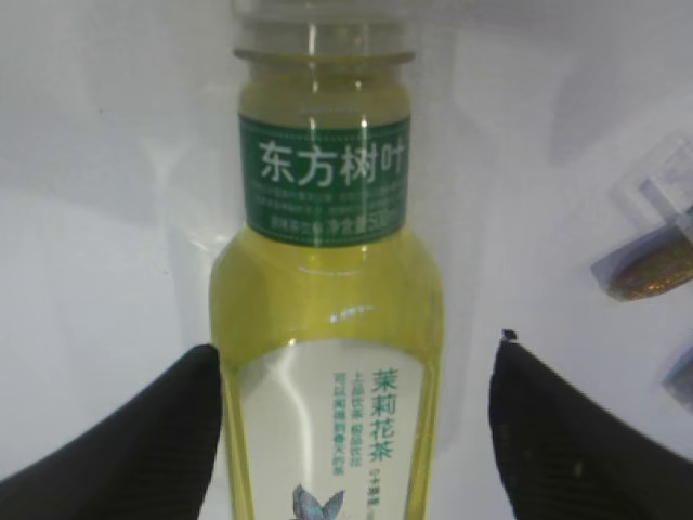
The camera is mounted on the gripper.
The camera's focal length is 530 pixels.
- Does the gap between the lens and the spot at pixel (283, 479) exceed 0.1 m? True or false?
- true
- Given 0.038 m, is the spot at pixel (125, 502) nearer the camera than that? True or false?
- false
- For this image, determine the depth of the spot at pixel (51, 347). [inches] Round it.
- 7 in
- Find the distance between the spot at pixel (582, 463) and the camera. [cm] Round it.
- 8 cm
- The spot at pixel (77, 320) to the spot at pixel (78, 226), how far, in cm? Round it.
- 3 cm
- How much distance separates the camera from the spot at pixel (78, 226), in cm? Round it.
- 16 cm
